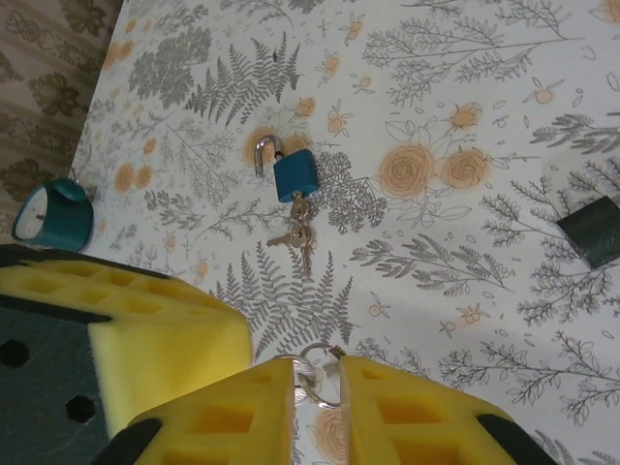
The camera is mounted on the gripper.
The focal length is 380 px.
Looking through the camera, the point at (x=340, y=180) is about 306 mm away.
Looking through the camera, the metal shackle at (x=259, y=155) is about 352 mm away.
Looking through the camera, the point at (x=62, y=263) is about 106 mm away.
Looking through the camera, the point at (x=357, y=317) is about 275 mm away.
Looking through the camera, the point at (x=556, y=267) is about 218 mm away.
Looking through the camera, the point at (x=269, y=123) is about 360 mm away.
